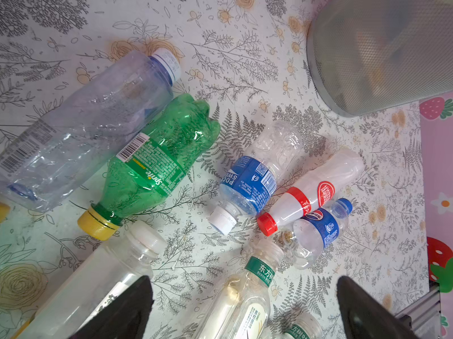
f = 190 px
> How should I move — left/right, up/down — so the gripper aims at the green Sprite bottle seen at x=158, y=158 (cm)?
8.0 to the left, 2.3 up
